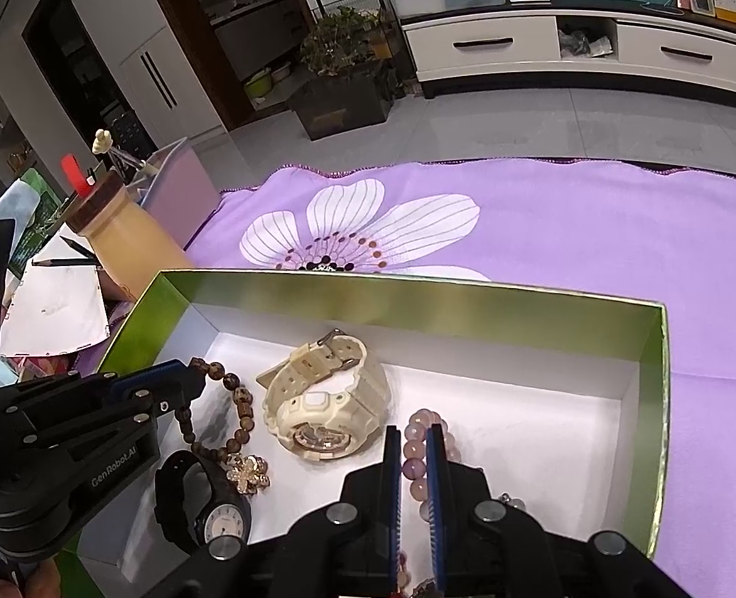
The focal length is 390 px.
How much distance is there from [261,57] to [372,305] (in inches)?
130.95

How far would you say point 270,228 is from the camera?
353mm

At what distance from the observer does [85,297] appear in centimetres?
33.2

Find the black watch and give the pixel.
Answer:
(201,505)

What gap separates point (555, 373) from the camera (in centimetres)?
15.0

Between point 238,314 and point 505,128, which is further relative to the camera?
point 505,128

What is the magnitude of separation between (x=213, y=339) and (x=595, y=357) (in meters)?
0.252

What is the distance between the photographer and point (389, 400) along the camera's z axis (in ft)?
0.634

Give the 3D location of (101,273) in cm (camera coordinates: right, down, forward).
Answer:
(-28.1, -3.4, 33.5)

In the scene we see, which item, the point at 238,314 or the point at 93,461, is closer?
the point at 93,461

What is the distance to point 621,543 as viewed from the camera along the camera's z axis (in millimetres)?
51

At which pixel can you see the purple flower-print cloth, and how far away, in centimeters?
[672, 257], 18.5 centimeters

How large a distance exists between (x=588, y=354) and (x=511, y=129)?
50.70 inches

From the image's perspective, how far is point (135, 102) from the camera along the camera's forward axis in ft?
7.519

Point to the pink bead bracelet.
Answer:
(418, 452)

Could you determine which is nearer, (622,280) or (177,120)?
(622,280)

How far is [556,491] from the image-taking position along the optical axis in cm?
13.5

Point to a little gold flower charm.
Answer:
[248, 474]

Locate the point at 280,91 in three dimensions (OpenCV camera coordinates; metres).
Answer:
(-0.723, -1.630, 2.678)

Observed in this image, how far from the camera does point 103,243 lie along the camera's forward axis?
270 millimetres

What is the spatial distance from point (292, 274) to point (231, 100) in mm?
2706
